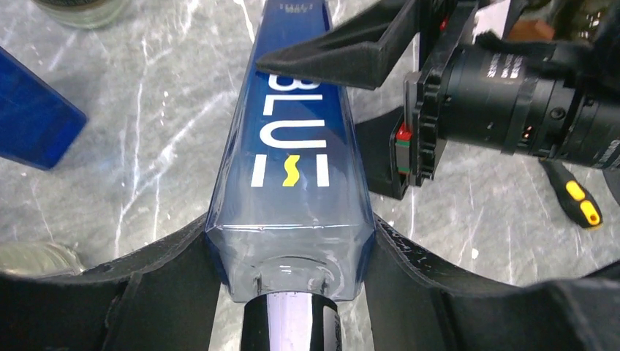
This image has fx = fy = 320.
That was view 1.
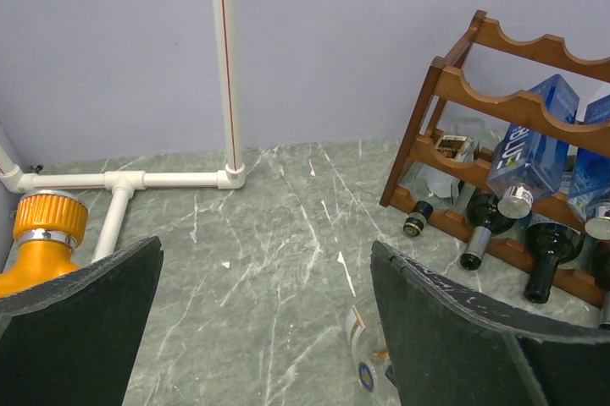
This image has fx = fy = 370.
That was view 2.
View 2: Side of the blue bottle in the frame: right.
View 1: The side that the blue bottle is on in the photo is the left.
